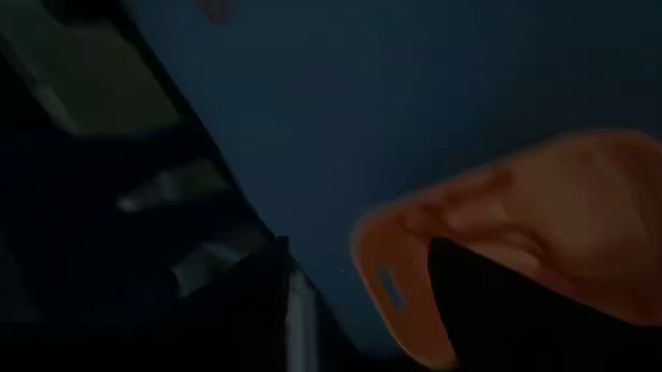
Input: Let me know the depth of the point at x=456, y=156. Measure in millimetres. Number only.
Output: 223
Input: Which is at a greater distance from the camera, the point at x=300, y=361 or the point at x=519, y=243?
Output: point at x=300, y=361
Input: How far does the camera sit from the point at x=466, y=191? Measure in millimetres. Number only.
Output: 221
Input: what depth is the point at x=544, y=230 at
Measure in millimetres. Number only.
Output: 205
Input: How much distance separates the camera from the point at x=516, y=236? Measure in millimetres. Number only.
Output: 214
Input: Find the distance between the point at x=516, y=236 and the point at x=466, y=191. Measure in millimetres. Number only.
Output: 40
